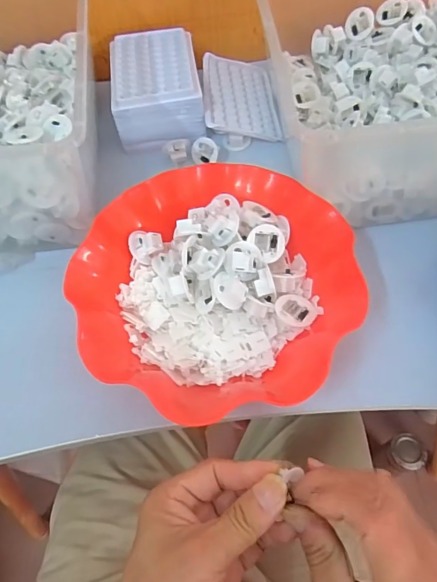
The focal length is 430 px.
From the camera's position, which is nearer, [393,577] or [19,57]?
[393,577]

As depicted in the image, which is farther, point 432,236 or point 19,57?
point 19,57

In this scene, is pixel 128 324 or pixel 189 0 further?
pixel 189 0

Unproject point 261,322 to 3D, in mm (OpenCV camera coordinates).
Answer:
(36, 27, 362)

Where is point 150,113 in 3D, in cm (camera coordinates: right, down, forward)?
(-7.2, -18.8, 45.1)

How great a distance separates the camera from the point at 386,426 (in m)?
0.983

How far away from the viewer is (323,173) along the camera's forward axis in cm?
38.0

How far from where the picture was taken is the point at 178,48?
48.7 cm

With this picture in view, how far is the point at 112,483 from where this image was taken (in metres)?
0.442

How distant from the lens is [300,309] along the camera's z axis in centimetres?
34.8

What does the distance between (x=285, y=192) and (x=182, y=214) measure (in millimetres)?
98

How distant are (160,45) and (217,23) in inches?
4.03

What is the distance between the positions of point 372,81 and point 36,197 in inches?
14.30

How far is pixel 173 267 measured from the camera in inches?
14.90

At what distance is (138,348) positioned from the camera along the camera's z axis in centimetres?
34.9

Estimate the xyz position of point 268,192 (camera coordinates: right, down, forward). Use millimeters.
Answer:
(45, -89, 384)

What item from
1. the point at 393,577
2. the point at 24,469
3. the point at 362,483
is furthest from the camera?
the point at 24,469

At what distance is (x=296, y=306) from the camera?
1.155ft

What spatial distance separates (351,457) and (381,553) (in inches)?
11.09

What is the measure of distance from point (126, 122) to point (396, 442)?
0.722 metres

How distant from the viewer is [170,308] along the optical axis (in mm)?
367

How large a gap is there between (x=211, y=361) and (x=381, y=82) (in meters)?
0.347

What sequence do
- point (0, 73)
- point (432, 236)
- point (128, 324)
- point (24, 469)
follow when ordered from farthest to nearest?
point (24, 469) > point (0, 73) > point (432, 236) > point (128, 324)
